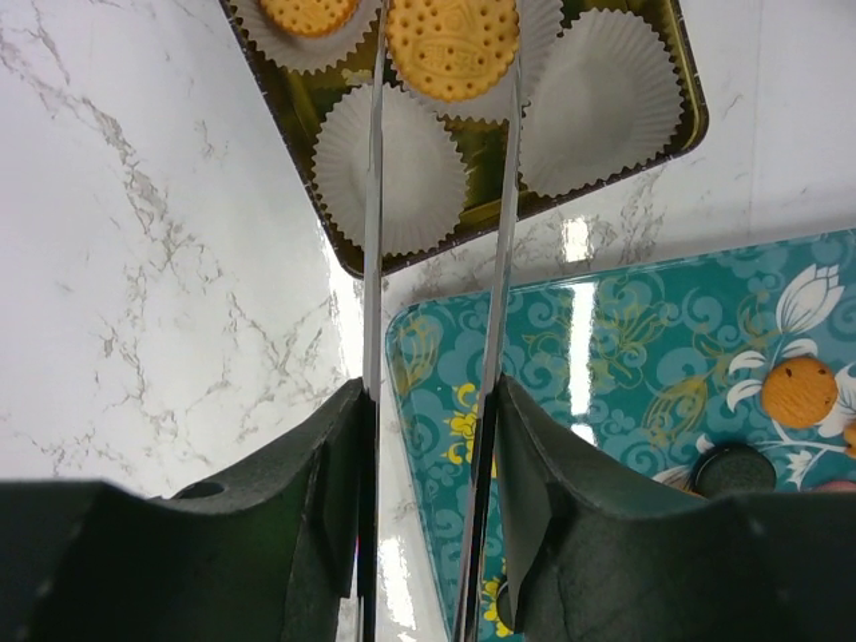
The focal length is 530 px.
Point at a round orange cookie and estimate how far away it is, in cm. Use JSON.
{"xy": [452, 47], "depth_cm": 18.2}
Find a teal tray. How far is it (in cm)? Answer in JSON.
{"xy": [652, 360], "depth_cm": 30.0}
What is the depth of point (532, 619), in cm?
8.7
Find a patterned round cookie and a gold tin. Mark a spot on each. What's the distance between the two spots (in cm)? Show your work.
Patterned round cookie: pixel (800, 388), depth ≈ 29.6 cm
Gold tin: pixel (301, 99), depth ≈ 24.0 cm
Offset in the image plane ≈ 30.4 cm
Depth offset = 29.6 - 24.0 = 5.6 cm
Total distance = sqrt(offset in the image plane^2 + depth offset^2) = sqrt(30.4^2 + 5.6^2) = 30.9 cm
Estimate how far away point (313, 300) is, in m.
0.295
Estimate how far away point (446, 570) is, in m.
0.343
